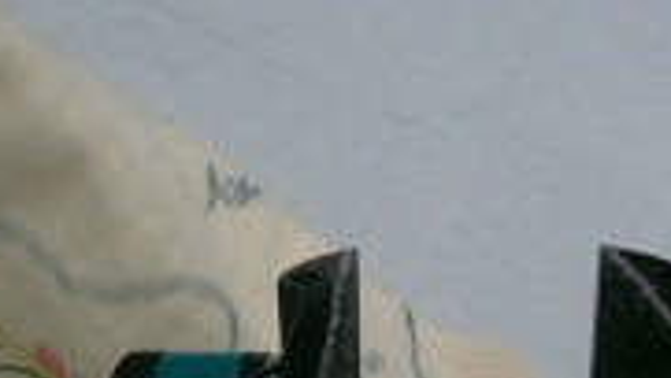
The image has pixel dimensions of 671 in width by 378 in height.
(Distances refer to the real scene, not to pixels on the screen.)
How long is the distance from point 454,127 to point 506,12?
0.255ft

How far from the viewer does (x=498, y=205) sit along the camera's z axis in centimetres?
23.2

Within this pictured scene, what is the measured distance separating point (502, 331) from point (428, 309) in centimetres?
2.0

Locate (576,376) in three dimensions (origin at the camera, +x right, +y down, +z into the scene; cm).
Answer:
(5.9, 4.6, 19.1)

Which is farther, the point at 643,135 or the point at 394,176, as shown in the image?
the point at 643,135

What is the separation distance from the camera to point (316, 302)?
8.5 cm

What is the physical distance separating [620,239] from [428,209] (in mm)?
57

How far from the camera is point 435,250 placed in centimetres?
21.6

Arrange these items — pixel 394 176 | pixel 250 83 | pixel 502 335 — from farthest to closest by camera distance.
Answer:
pixel 250 83, pixel 394 176, pixel 502 335

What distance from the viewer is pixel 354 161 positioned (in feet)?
0.778

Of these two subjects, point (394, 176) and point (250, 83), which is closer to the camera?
point (394, 176)

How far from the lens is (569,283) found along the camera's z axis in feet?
0.699

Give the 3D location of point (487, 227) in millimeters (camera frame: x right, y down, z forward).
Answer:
(43, 11, 225)

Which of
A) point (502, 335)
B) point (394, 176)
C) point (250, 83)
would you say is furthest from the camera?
point (250, 83)

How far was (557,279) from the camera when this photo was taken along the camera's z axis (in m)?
0.213

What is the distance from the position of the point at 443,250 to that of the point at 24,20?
0.493 feet

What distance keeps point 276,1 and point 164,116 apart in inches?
2.93

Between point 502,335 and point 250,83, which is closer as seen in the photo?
point 502,335

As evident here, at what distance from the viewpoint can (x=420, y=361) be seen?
0.600ft

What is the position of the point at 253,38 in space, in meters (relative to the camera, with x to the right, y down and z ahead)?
(-0.026, -0.048, 0.275)

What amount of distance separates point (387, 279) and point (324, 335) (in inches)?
5.01

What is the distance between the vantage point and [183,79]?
0.254 m

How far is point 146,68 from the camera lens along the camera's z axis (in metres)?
0.256
